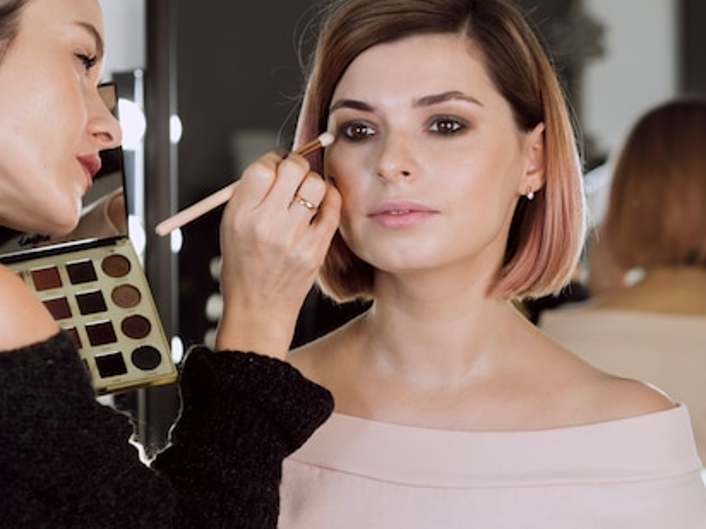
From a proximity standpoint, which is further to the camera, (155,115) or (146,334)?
(155,115)

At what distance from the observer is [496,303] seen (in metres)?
1.18

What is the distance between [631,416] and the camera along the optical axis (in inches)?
43.0

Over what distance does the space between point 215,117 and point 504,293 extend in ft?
2.66

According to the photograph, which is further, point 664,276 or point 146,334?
point 664,276

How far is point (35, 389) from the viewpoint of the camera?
29.4 inches

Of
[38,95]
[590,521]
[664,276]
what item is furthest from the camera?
[664,276]

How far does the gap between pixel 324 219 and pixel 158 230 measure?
12 centimetres

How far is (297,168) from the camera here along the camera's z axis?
39.3 inches

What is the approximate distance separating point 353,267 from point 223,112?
732mm

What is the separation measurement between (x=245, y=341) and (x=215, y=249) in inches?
39.2

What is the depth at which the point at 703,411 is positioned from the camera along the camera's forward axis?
1.89 metres

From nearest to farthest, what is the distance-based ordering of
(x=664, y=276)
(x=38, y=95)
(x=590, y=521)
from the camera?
(x=38, y=95)
(x=590, y=521)
(x=664, y=276)

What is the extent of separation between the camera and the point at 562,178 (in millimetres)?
1189

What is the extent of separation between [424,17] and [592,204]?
783mm

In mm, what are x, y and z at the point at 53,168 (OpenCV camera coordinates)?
(-193, -62, 889)

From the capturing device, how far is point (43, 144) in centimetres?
88

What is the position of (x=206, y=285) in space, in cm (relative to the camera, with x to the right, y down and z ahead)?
(-20, 3, 190)

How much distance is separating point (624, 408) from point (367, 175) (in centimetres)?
27

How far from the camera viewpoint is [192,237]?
190 centimetres

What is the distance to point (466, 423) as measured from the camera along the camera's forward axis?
3.65 ft

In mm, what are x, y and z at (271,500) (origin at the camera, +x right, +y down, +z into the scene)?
(-49, 143, 837)
